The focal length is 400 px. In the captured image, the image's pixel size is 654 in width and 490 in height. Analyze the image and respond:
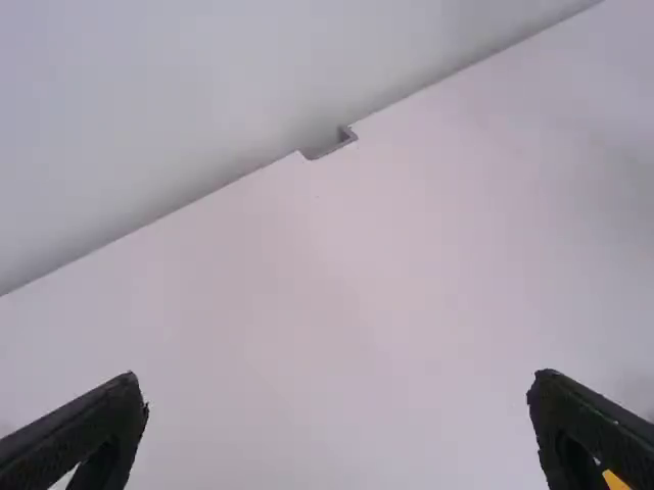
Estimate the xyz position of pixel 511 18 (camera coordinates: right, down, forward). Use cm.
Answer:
(23.7, -31.1, 53.3)

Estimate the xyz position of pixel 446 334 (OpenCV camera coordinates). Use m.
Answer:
(0.081, 0.063, 0.292)

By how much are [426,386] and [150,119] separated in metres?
0.35

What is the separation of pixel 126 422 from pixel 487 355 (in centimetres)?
24.5

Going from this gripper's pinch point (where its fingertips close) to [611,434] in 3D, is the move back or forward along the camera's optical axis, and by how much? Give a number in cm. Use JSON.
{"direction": "back", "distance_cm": 2.7}

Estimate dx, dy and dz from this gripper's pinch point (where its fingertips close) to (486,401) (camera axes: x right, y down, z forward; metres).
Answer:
(0.098, 0.065, 0.162)

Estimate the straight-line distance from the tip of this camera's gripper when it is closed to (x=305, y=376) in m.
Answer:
0.20

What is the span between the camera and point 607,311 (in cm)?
28.1

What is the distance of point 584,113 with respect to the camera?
0.42 m

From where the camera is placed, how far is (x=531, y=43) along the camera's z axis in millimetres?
528

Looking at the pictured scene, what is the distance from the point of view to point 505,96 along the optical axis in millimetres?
464

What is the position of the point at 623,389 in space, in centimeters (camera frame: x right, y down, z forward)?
(18.1, 8.8, 24.8)

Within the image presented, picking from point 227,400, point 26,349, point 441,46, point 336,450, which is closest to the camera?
point 336,450

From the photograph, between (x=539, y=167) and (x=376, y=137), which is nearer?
(x=539, y=167)

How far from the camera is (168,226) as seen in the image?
0.42 m

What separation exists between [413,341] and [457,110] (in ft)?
0.97

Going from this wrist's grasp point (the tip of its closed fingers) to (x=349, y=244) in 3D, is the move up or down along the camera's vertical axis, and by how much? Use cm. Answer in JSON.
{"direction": "up", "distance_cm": 3.8}

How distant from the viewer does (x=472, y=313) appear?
298 mm

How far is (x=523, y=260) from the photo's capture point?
1.048 feet

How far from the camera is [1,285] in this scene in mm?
419

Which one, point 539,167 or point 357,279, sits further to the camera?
point 539,167

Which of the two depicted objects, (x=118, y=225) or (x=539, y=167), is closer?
(x=539, y=167)

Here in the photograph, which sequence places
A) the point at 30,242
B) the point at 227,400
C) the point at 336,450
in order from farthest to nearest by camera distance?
the point at 30,242 > the point at 227,400 > the point at 336,450

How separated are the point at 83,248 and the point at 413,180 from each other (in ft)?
1.20

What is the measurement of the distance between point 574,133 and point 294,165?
0.29 m

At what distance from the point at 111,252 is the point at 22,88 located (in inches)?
6.43

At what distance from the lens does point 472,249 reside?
33.5 centimetres
